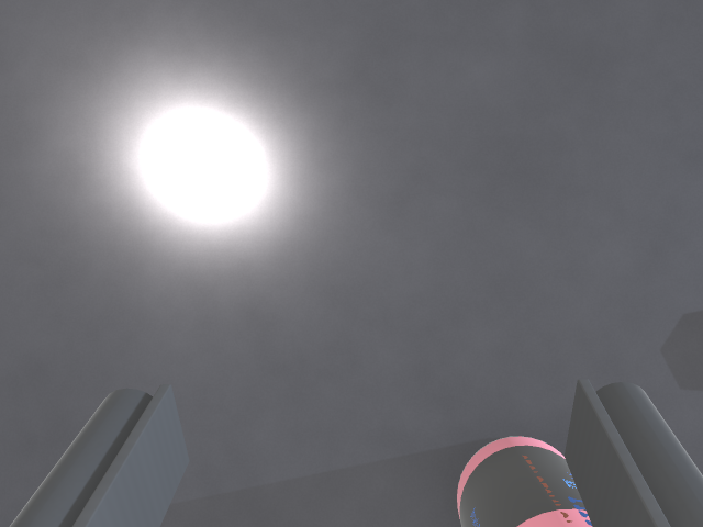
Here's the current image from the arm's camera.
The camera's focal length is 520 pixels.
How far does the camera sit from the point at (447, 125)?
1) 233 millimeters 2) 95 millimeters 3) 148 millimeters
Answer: 1
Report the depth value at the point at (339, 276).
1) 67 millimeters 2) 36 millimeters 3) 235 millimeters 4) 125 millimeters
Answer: 3
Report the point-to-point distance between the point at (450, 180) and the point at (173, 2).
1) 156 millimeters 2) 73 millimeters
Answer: 1
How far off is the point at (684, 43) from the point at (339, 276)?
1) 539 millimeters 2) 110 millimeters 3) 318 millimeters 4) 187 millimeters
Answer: 4
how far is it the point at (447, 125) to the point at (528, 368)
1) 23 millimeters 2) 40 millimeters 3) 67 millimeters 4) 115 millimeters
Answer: 4
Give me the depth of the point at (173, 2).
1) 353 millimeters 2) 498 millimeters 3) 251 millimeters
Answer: 3
